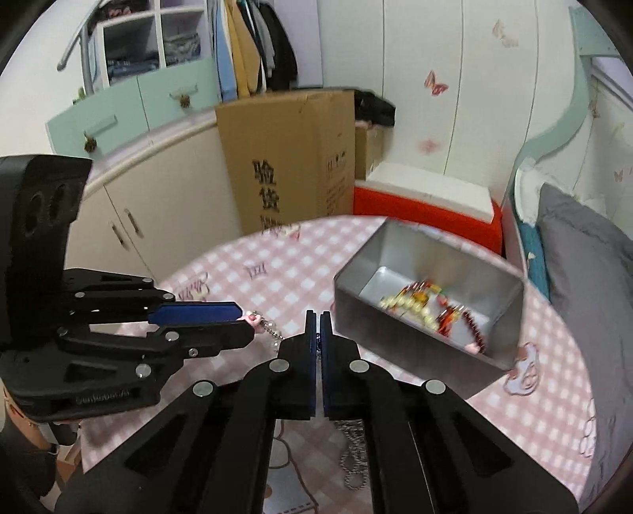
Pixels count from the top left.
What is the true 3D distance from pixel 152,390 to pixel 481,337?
About 24.8 cm, straight-line.
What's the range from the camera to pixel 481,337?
18.3 cm from the camera.
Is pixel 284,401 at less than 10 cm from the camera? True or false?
True.
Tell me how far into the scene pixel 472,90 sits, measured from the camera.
Pixel 472,90 sits about 77.1 cm away.
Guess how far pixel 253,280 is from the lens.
Maybe 25.9 cm.
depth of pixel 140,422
13.6 cm, roughly.
